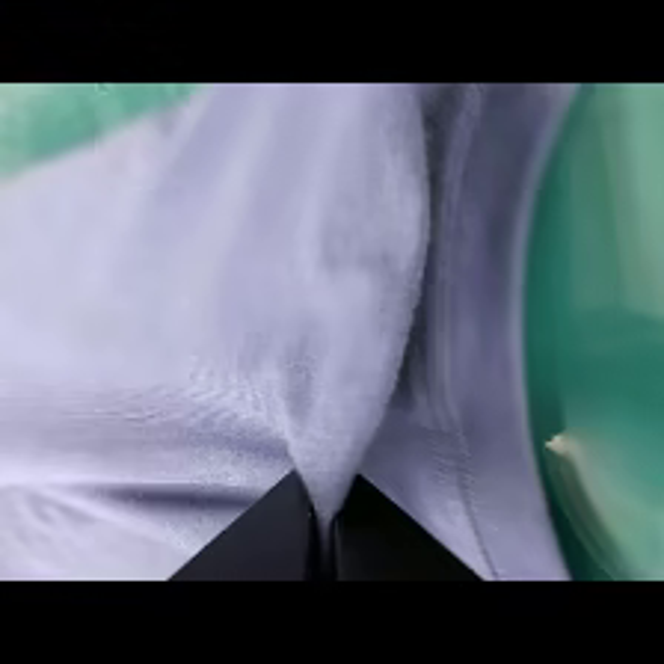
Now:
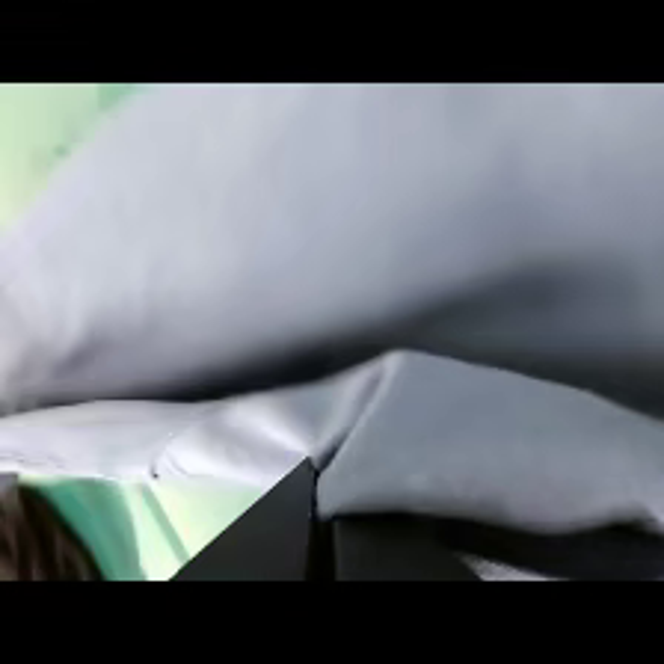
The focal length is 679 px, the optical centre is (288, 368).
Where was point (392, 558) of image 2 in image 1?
on the gripper
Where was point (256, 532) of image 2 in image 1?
on the gripper
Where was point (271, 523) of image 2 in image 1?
on the gripper
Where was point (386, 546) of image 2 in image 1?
on the gripper
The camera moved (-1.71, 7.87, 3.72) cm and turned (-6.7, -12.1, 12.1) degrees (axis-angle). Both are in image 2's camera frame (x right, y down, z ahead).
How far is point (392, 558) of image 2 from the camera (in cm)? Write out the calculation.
Match in image 1: it moves with the camera, so can't triangulate
Depth ≈ 11.0 cm
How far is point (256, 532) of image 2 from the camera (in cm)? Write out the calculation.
Match in image 1: it moves with the camera, so can't triangulate
Depth ≈ 12.1 cm
